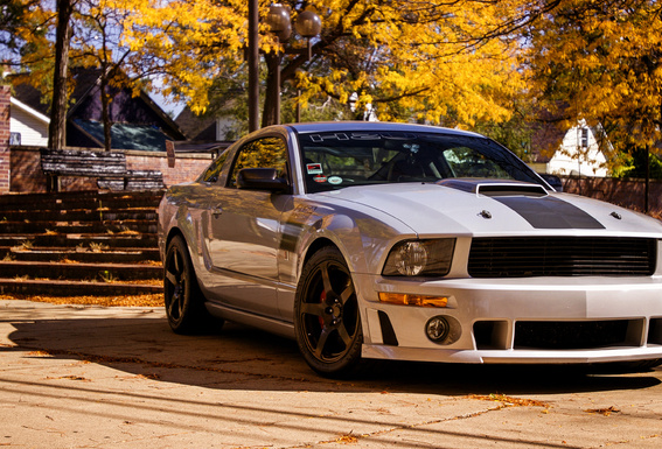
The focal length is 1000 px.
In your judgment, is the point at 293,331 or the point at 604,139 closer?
the point at 293,331

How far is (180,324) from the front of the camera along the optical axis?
773cm

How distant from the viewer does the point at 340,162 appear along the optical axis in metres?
6.35

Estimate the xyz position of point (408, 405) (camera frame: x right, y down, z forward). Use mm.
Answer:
(363, 853, 4731)

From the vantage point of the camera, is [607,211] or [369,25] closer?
[607,211]

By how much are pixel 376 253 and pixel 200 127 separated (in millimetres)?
63684

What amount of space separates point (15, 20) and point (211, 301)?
22781 millimetres

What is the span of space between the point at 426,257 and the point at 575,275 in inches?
30.5

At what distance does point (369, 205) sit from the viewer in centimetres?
543

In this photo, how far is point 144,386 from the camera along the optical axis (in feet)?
17.4

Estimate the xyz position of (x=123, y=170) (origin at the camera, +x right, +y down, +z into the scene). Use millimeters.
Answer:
(-4357, -1126, 20878)

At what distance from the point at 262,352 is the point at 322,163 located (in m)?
1.40

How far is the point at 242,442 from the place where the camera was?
3.90m

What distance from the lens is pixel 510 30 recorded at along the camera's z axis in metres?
11.4

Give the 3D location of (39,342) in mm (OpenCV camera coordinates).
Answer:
(-2131, 861, 7270)

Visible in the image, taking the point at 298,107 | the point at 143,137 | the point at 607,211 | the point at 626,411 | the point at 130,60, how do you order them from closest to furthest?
the point at 626,411
the point at 607,211
the point at 298,107
the point at 130,60
the point at 143,137

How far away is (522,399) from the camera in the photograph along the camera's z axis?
16.1ft

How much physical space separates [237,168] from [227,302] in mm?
1045

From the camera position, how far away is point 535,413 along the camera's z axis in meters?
4.54

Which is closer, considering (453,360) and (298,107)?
(453,360)

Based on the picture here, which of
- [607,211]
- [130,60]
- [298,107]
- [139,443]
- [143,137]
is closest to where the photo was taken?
[139,443]

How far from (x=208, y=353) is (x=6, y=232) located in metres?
9.20

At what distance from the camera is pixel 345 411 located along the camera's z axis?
4.58 metres
